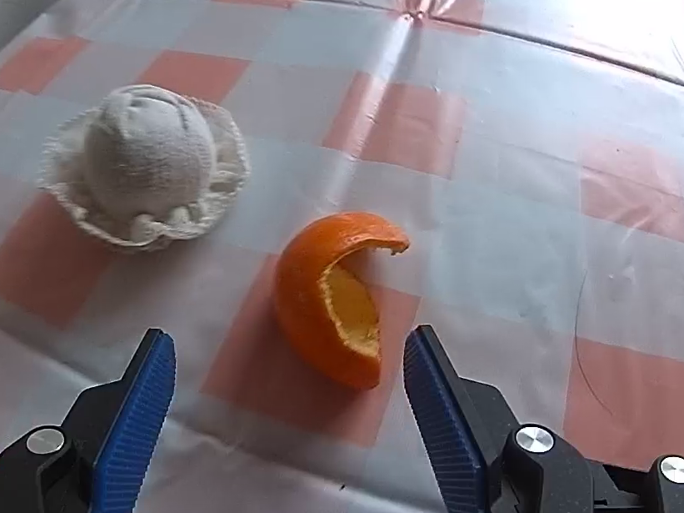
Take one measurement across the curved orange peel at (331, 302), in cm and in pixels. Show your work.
Actual span ≈ 4.8 cm
Edges: (317, 372), (351, 212)
Apparent span = √((351 - 317)² + (372 - 212)²) = 164 px
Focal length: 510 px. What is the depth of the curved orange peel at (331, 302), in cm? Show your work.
Distance from the camera = focal length × actual span / apparent span = 510 × 4.8 / 164 = 14.9 cm
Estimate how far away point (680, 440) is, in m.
0.120
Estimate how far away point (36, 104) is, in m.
0.256
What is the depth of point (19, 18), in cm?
48.8
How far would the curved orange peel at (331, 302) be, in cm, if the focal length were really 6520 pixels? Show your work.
Distance from the camera = focal length × actual span / apparent span = 6520 × 4.8 / 164 = 190.8 cm
